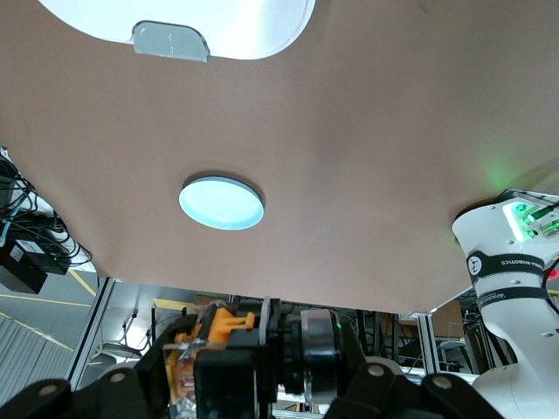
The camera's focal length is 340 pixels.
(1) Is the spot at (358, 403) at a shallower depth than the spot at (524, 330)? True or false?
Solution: true
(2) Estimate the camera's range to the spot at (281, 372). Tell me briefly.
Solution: Roughly 12.4 cm.
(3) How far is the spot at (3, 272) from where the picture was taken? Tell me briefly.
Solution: I'd say 102.5 cm.
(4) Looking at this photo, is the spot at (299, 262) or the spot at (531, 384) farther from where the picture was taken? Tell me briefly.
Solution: The spot at (299, 262), it's more distant.
